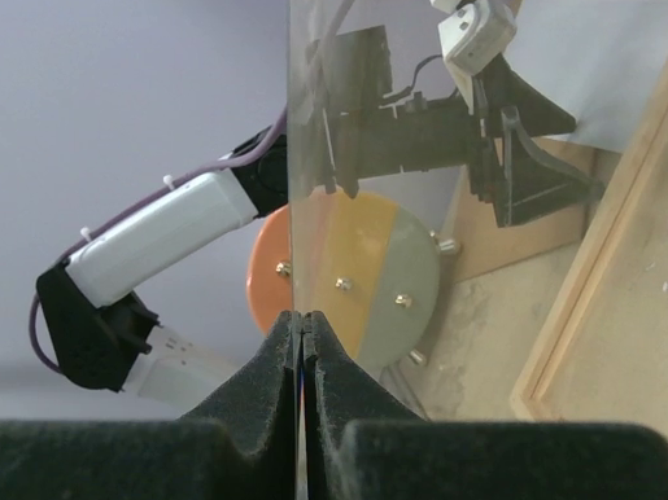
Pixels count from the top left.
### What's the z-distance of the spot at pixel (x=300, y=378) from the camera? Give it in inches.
~4 in

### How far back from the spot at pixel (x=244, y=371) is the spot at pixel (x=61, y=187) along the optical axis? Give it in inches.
~28 in

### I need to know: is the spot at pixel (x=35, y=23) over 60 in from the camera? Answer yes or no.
no

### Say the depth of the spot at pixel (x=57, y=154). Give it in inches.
~32 in

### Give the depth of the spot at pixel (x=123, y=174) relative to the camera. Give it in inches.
~32 in

